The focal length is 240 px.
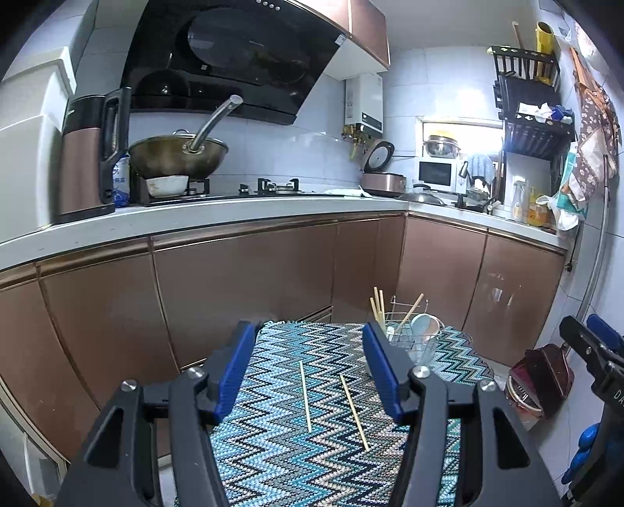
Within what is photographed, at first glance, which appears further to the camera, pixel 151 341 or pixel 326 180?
pixel 326 180

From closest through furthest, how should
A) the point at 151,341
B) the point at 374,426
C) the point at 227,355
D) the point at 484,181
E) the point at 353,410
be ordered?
the point at 227,355 < the point at 374,426 < the point at 353,410 < the point at 151,341 < the point at 484,181

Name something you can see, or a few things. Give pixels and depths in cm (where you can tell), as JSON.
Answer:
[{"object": "wire utensil holder", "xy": [417, 343]}, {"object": "zigzag-patterned mat", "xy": [273, 449], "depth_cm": 29.6}, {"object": "kettle", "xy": [92, 156]}, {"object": "wok", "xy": [178, 154], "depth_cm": 50.9}]

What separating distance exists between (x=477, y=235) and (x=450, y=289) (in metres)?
0.316

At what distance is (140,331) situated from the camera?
396mm

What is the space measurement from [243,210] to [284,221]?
13.2 centimetres

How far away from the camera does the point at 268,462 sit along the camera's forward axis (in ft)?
0.884

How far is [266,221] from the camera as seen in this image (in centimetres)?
57.4

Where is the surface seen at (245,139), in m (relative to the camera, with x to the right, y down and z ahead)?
(-0.311, -0.600, 1.033)

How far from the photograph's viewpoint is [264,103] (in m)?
0.936

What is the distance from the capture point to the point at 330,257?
2.621 feet

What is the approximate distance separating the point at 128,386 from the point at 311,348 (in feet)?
1.743

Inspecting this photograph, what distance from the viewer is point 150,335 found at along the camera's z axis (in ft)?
1.365

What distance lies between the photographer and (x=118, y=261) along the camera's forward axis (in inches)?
13.46

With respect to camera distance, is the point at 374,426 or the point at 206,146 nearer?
the point at 374,426

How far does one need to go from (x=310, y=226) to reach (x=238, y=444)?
0.575 metres

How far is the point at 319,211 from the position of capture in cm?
69.4

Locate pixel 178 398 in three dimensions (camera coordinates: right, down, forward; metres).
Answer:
(-0.043, 0.045, 0.061)
